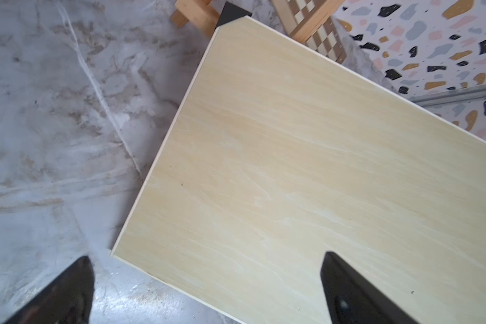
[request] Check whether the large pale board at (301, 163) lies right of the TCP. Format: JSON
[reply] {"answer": true}
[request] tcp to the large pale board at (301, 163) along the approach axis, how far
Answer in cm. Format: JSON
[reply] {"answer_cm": 14.4}
